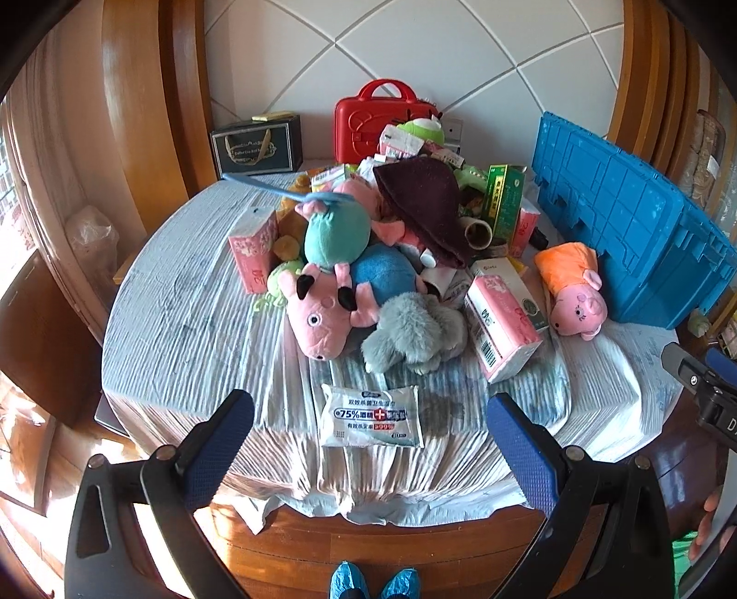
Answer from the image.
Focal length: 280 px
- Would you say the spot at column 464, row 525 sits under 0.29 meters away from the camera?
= Nope.
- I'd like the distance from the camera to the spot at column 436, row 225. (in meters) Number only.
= 0.370
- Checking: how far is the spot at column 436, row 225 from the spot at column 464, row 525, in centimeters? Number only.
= 97.4
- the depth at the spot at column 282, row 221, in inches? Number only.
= 16.6
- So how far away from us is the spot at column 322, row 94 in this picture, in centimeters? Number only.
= 68.0
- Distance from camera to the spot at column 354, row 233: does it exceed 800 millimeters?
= Nope.
